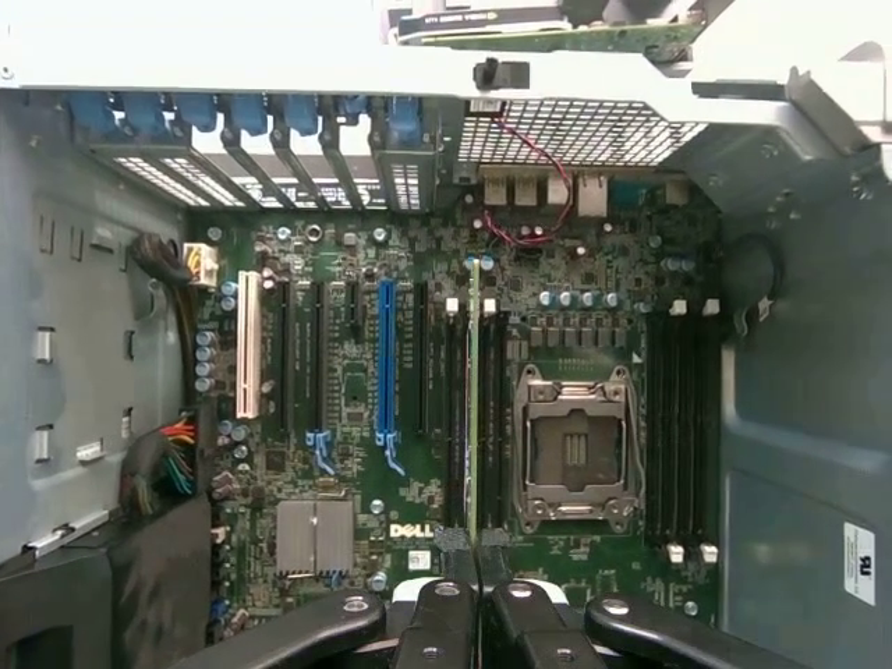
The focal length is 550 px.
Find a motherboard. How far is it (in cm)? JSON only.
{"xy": [420, 375], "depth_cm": 33.3}
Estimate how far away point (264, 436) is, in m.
0.33
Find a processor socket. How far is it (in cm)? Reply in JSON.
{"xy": [577, 456], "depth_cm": 33.5}
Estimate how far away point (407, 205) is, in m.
0.32
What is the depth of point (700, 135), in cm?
25.4
